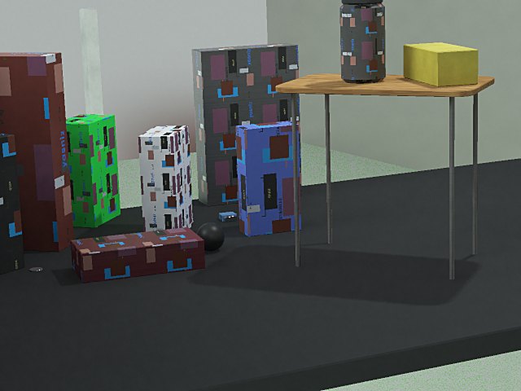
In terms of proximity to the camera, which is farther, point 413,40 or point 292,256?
point 413,40

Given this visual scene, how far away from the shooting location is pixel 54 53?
1.771 metres

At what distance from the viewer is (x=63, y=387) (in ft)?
4.093

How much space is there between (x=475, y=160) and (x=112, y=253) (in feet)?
1.735

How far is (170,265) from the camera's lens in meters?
1.663

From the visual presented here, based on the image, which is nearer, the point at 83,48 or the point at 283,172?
the point at 283,172

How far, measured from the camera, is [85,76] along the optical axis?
13.130ft

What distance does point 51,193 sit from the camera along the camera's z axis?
1.779 meters

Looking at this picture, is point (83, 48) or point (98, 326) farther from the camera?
point (83, 48)

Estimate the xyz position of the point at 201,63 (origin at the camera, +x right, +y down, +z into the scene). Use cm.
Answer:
(-10.1, -22.6, 201.6)

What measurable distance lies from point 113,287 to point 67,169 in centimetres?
28.5

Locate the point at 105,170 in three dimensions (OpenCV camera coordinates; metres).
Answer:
(-0.259, -0.042, 1.970)

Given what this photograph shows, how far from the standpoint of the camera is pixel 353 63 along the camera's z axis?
1.616 meters

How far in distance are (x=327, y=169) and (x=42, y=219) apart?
440mm

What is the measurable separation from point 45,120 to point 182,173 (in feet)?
0.785

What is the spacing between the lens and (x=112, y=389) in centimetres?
123.6

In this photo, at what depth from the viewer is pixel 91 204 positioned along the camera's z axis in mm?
1934

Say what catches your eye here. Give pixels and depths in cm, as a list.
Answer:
- ball (212, 235): 175.0 cm
